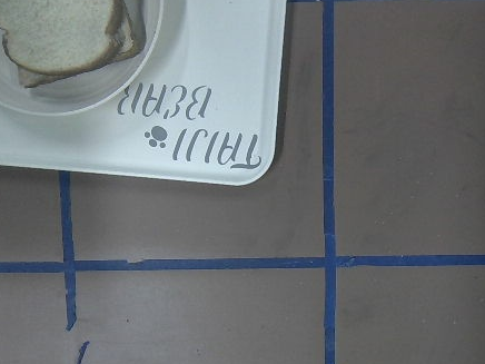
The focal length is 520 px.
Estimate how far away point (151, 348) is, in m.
0.494
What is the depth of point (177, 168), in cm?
47.5
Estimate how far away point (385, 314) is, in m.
0.491
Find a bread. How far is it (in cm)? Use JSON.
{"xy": [61, 29], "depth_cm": 42.4}
